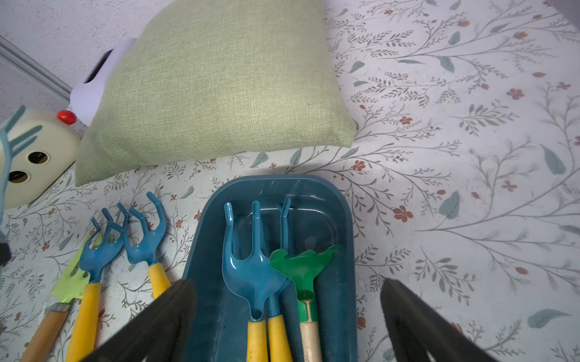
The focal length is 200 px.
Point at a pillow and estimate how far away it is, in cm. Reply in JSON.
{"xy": [222, 83], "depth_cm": 23.9}
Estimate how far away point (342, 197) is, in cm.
19.3
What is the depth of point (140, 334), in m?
0.063
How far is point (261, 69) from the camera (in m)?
0.234
